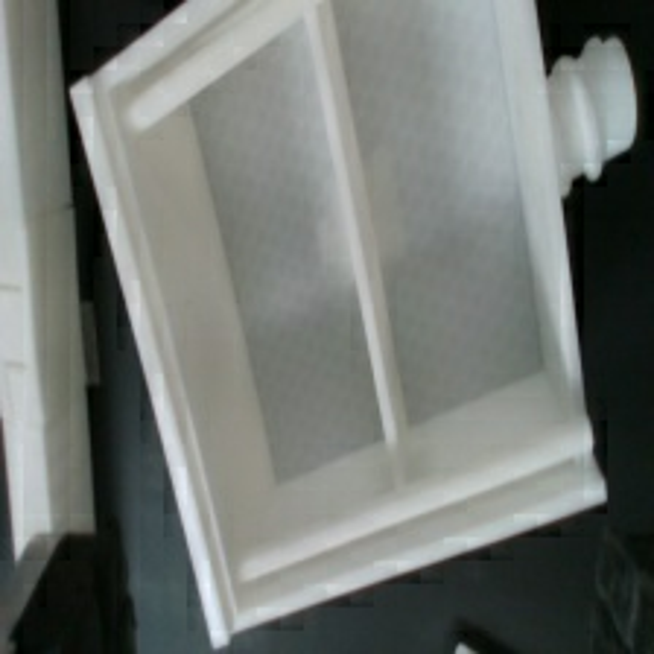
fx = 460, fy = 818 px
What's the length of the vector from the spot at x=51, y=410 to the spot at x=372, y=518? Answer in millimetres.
149 millimetres.
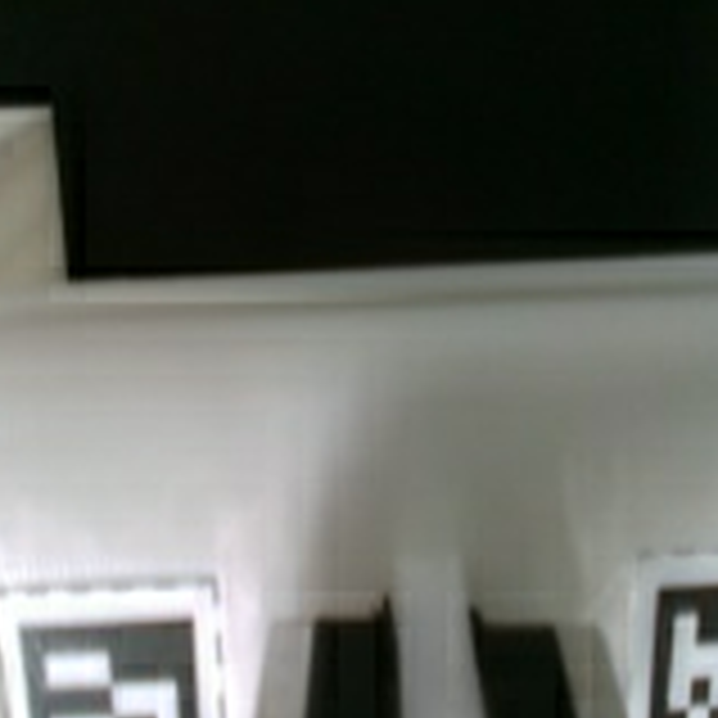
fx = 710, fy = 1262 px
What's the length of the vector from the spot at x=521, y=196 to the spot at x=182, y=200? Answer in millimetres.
63 millimetres.
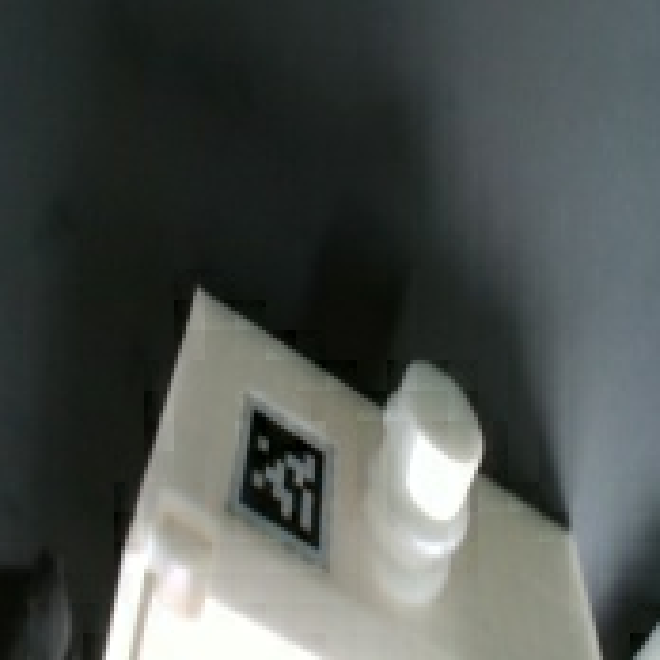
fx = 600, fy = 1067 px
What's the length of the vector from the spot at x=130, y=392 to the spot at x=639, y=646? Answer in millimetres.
169 millimetres.
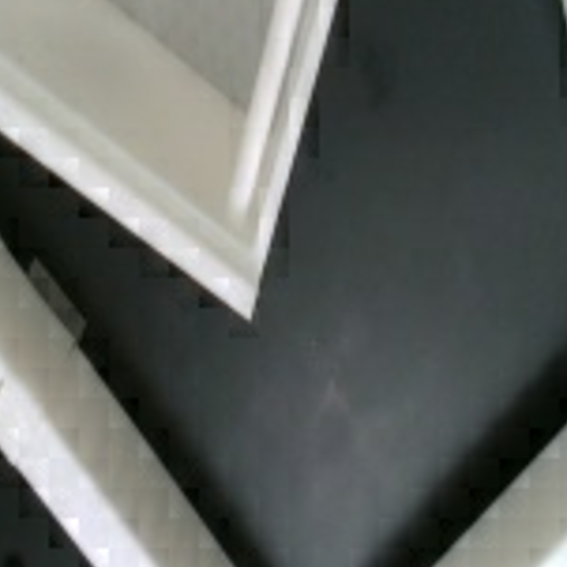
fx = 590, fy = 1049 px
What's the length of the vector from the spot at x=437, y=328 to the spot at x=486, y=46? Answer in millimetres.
64 millimetres.
